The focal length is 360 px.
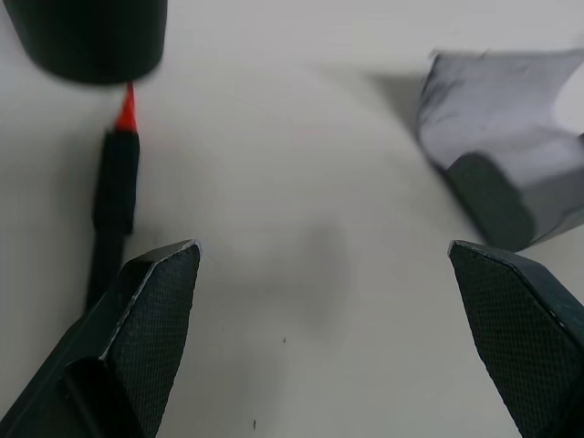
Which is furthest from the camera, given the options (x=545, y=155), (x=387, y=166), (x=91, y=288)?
(x=545, y=155)

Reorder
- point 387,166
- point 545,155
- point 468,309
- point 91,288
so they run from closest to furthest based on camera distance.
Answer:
1. point 468,309
2. point 91,288
3. point 387,166
4. point 545,155

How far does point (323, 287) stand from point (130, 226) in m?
0.079

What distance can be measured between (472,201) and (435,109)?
0.064 m

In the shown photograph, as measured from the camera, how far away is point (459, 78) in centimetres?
21.7

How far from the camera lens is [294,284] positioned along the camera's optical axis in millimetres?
145

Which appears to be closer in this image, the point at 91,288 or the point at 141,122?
the point at 91,288

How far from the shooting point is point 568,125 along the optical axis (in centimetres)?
30.4

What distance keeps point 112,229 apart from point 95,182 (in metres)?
0.023

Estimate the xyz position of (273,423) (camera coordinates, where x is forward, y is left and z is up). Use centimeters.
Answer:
(11.4, 0.6, -6.5)

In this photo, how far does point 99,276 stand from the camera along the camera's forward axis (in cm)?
12.2

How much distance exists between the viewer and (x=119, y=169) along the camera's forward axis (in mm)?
143

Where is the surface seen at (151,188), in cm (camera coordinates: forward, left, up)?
(14.6, 5.8, 1.3)

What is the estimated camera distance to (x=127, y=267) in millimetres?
72

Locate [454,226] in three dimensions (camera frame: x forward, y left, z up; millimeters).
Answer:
(196, -88, -3)

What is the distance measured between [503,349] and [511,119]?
246mm

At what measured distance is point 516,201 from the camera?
6.97 inches

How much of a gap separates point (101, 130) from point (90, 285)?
0.230 ft

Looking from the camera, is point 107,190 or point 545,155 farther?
point 545,155

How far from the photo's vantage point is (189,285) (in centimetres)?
9.2

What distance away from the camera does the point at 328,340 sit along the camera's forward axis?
138 mm

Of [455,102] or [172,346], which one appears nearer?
[172,346]
